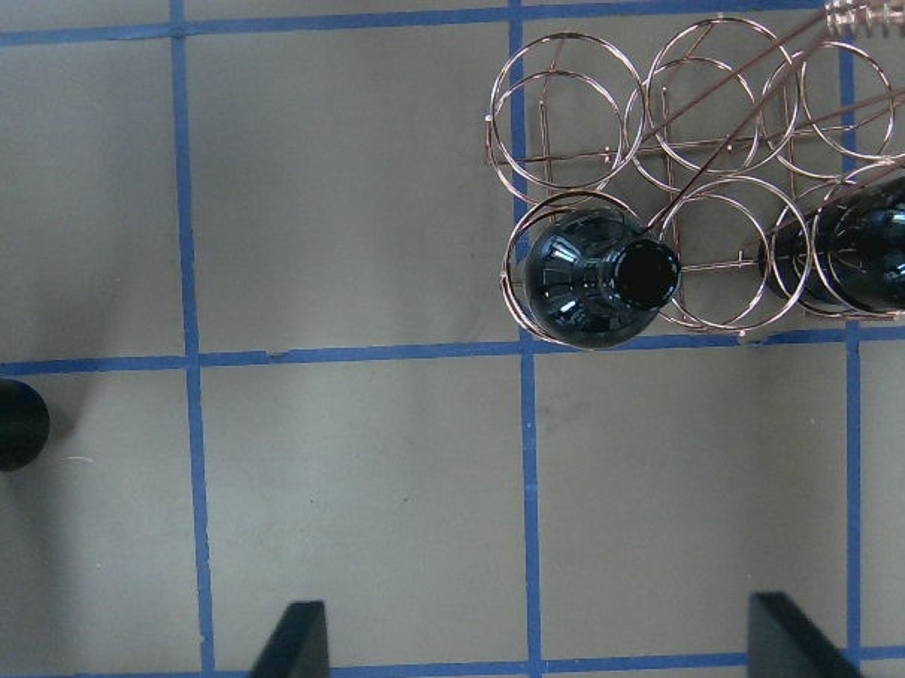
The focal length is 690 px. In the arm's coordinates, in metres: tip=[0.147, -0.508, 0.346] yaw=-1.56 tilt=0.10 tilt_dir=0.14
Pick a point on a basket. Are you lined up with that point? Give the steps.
Basket: pixel (599, 105)
Spot straight below the gripper: (506, 441)
Gap right in the picture ≈ 0.070 m
Gap up in the picture ≈ 0.241 m
Picture right, in the arm's axes = (cos(yaw), sin(yaw)) = (cos(-1.56), sin(-1.56)) = (0.011, -1.000)
Picture up, in the arm's axes = (-sin(yaw), cos(yaw)) = (1.000, 0.011)
Move = gap right × picture right + gap up × picture up = 0.070 × (0.011, -1.000) + 0.241 × (1.000, 0.011) = (0.242, -0.067) m
New position = tip + move = (0.147, -0.508) + (0.242, -0.067) = (0.389, -0.575) m
Distance to move = √(0.242² + (-0.067)²) = 0.251 m
Lined up (within 0.02 m)? 0.251 ≥ 0.02, so no
